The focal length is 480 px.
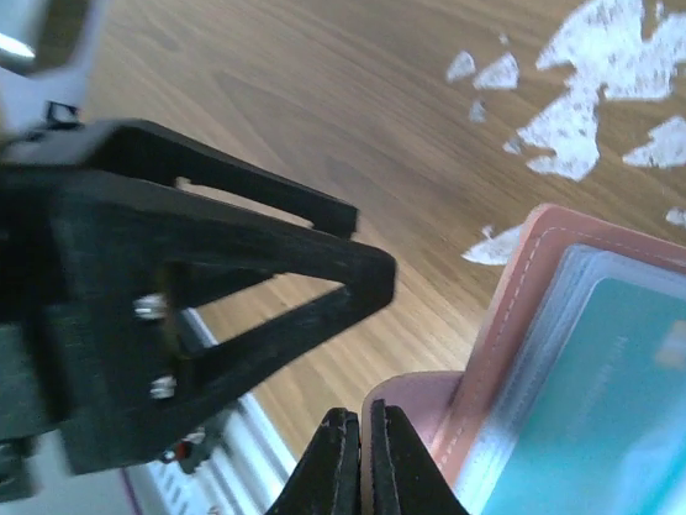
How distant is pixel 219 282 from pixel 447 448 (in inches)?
4.08

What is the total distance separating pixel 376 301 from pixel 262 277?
58mm

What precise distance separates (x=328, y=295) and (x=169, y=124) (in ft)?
0.874

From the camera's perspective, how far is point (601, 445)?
0.298 feet

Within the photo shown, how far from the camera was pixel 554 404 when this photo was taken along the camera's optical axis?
0.294 feet

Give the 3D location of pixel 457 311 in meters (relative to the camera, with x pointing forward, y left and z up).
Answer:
(0.184, -0.044, -0.021)

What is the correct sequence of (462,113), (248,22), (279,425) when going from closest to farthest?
1. (462,113)
2. (279,425)
3. (248,22)

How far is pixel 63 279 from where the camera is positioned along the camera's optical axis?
3.82 inches

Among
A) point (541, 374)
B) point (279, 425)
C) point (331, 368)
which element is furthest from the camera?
point (279, 425)

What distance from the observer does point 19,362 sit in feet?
0.300

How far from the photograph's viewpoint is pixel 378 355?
0.688ft

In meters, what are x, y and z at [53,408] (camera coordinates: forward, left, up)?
(0.097, 0.058, -0.030)

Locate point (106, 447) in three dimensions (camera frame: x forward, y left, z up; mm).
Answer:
(105, 51, -41)

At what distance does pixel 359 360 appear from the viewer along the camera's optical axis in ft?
0.712

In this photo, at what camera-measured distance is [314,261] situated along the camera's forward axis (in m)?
0.119

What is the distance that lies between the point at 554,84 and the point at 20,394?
17.1 cm

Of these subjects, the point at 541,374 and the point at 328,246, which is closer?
the point at 541,374

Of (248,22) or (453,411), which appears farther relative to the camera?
(248,22)

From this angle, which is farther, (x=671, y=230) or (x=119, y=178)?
(x=671, y=230)

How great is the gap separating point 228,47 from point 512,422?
27.7 centimetres

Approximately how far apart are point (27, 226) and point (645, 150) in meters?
0.162

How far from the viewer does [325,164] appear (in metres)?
0.236

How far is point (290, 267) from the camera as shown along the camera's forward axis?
0.381ft
